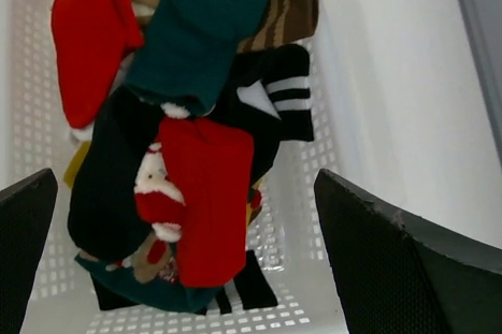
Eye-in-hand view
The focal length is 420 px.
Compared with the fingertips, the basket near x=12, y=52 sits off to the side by 14 cm left.
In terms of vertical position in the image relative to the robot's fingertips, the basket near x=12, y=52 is further up.
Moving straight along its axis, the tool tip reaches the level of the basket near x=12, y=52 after 18 cm.
